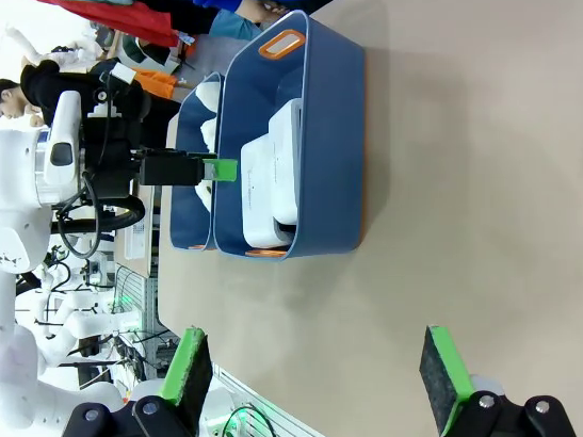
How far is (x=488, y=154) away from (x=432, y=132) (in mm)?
67

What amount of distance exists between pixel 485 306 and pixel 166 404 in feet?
0.924

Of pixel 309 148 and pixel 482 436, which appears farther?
pixel 309 148

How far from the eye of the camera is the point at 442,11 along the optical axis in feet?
1.111

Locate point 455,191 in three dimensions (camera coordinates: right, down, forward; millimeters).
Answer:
(147, -25, 327)

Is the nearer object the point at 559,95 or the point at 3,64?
the point at 559,95

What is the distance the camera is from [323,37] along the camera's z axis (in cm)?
38.2

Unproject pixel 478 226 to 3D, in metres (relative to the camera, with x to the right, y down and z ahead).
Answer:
(0.160, 0.006, 0.305)

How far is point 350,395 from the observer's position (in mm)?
414

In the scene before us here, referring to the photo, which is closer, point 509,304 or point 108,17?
point 509,304

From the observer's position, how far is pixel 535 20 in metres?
0.255

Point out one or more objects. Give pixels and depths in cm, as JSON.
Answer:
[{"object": "basket", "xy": [324, 87], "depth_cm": 38.2}]

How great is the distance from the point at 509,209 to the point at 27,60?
10.129 feet

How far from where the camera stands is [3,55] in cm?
379.1

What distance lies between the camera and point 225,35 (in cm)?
231.3

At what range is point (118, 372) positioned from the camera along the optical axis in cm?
246.8

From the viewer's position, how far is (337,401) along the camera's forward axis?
43.3cm

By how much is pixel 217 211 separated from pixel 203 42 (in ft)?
11.817
